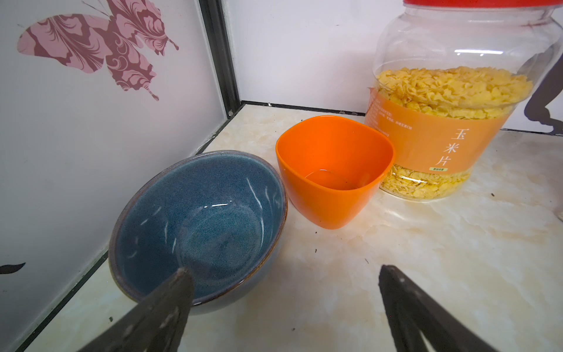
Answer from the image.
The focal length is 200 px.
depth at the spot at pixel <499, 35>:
5.6 inches.
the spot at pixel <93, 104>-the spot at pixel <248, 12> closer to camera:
The spot at pixel <93, 104>.
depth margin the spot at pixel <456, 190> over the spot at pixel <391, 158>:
1.8 inches.
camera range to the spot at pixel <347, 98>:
16.6 inches.
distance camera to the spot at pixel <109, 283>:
7.3 inches.
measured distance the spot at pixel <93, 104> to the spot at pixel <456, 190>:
17.6 inches.
